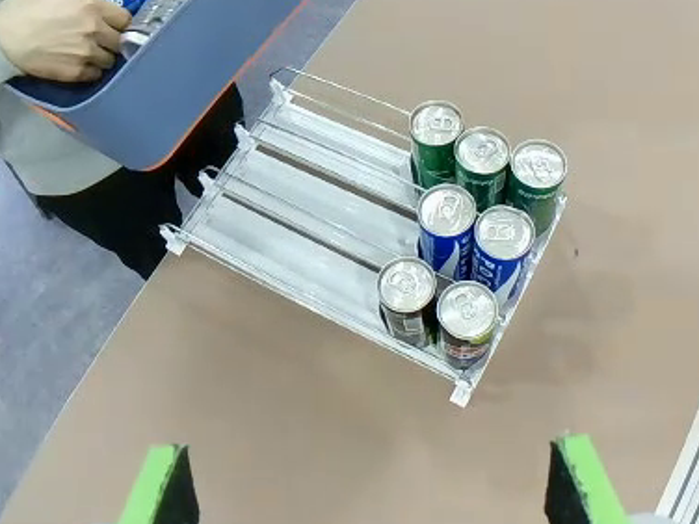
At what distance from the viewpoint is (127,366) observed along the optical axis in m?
0.708

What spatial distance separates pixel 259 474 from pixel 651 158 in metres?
0.560

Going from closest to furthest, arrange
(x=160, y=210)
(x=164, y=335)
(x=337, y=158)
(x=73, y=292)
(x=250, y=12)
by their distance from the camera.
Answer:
(x=250, y=12)
(x=164, y=335)
(x=337, y=158)
(x=160, y=210)
(x=73, y=292)

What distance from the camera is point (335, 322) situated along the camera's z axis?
2.285 feet

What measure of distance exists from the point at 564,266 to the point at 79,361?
1.408m

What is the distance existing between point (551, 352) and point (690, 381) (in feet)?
0.500

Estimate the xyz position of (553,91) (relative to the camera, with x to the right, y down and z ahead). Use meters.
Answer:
(0.248, -0.208, 0.775)

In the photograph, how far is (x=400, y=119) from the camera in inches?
30.92

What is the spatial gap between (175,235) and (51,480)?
31.5cm

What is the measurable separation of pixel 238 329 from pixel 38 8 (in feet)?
1.259

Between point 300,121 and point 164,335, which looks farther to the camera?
point 300,121

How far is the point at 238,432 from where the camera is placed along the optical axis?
664 millimetres

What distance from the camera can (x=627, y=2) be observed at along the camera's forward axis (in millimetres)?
818

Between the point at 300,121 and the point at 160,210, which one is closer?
the point at 300,121

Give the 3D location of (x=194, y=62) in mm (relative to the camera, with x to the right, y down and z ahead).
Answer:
(-133, -169, 542)

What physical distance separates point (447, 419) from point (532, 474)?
0.101 metres

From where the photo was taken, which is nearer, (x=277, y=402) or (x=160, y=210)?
(x=277, y=402)

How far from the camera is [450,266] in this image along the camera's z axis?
61.9 cm

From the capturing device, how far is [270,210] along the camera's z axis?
0.755 m

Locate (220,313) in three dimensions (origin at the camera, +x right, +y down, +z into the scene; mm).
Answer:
(-140, 56, 718)

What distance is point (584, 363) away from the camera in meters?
0.643

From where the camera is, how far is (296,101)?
81.8 centimetres

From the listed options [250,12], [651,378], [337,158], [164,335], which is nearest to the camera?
[250,12]
